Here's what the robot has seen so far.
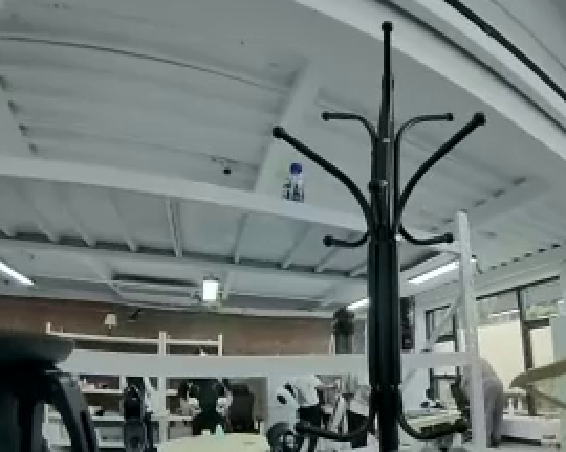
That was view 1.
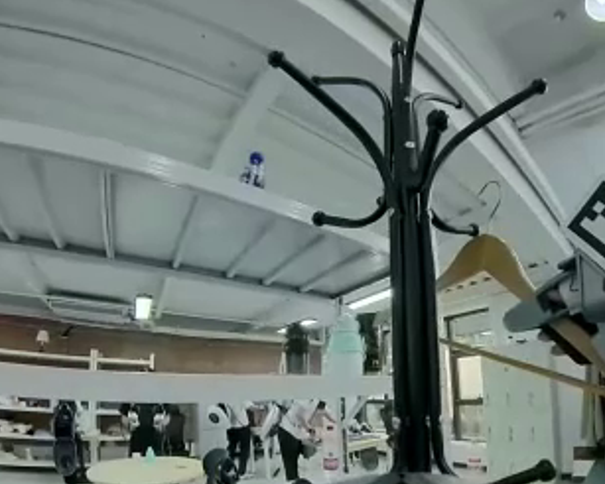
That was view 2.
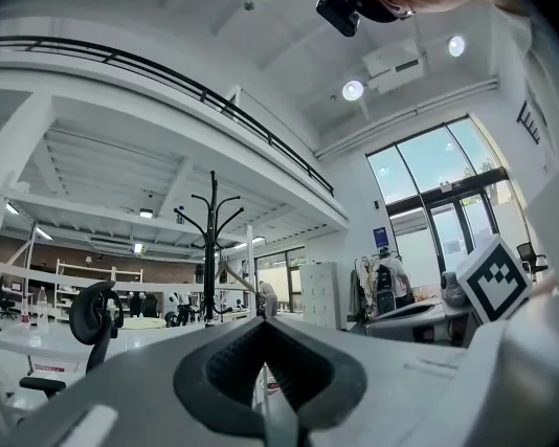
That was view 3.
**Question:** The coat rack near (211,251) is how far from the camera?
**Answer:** Roughly 0.71 m from the viewpoint.

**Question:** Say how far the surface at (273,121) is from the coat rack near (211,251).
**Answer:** Approximately 3.57 m.

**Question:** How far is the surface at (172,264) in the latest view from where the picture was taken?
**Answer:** Looks like 4.08 m.

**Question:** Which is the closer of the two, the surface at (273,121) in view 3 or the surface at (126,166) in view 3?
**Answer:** The surface at (126,166) in view 3, it seems.

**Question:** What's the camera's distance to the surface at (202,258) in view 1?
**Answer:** 1.39 m, roughly.

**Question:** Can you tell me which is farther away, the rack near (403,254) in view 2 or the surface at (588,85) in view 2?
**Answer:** I'd go with the surface at (588,85) in view 2.

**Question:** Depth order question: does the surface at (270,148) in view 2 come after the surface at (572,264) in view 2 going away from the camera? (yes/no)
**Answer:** yes

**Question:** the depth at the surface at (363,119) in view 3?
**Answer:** 3.88 m from the camera.

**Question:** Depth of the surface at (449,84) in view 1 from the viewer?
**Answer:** Approximately 1.27 m.

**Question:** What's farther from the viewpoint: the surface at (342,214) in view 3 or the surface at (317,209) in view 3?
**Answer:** The surface at (342,214) in view 3, I'd say.

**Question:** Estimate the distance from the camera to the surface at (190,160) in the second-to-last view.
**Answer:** The camera is 2.12 m from the surface at (190,160) in the second-to-last view.

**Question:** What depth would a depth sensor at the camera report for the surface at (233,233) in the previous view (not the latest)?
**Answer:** I'd estimate 0.88 m.

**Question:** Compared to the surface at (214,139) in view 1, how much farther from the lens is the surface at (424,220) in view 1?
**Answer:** It's 0.69 m deeper.

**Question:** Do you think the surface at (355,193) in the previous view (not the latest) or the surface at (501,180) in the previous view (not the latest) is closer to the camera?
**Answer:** Should be the surface at (501,180) in the previous view (not the latest).

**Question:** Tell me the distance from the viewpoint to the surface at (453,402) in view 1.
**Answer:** Looks like 3.82 m.

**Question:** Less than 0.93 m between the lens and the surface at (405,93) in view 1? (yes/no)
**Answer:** no

